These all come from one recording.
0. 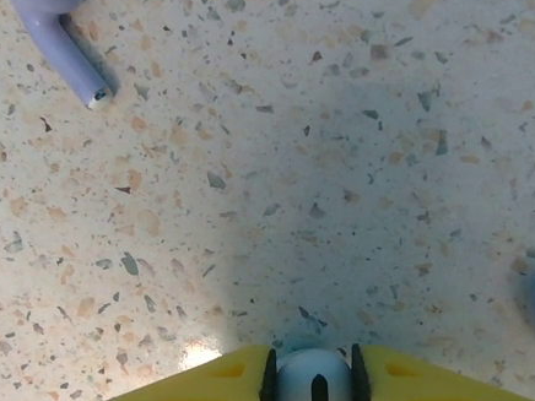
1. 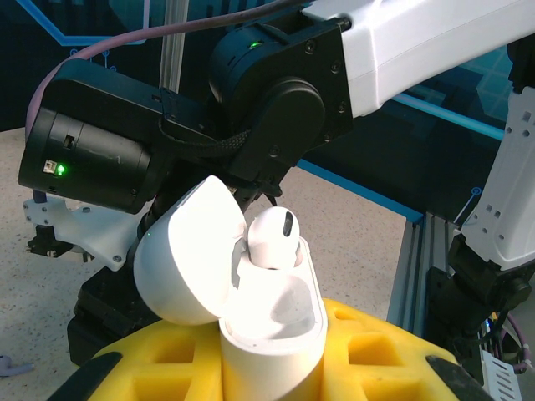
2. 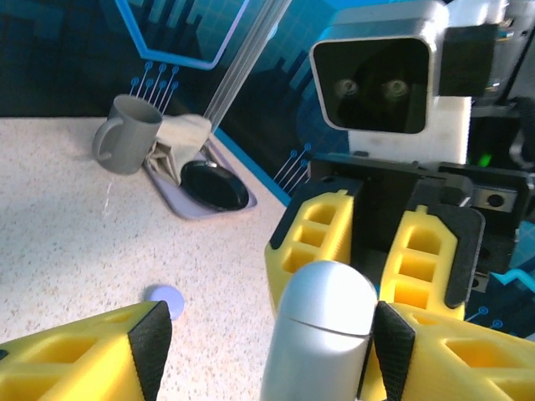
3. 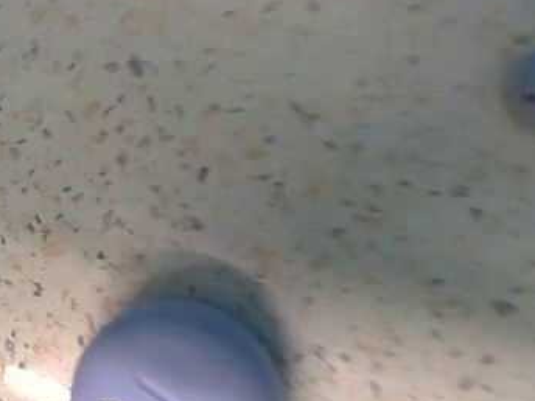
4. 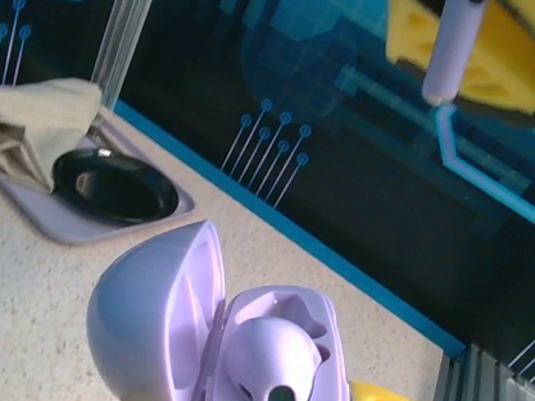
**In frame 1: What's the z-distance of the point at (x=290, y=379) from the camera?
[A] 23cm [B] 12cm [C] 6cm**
C

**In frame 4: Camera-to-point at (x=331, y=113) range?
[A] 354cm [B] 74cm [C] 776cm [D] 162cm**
B

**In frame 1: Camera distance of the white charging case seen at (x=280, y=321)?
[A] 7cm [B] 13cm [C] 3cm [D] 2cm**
A

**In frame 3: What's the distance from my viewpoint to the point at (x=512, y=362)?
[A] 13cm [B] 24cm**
A

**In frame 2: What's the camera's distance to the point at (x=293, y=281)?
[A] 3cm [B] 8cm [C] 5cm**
B

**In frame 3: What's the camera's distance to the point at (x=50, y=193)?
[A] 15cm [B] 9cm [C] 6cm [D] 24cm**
A

